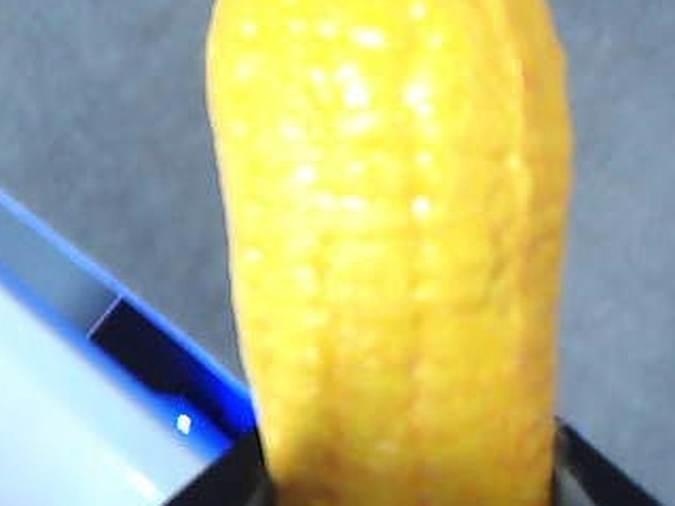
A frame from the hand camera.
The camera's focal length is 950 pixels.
Using depth, how far is the point at (635, 96) from the point at (130, 403)?
[A] 0.418 m [B] 0.297 m [C] 0.211 m
-> [C]
The point at (635, 96) — depth?
[A] 0.329 m [B] 0.075 m [C] 0.157 m [D] 0.036 m
-> [A]
Give the depth of the point at (130, 403) relative to the camera.
[A] 0.352 m [B] 0.164 m
-> [A]
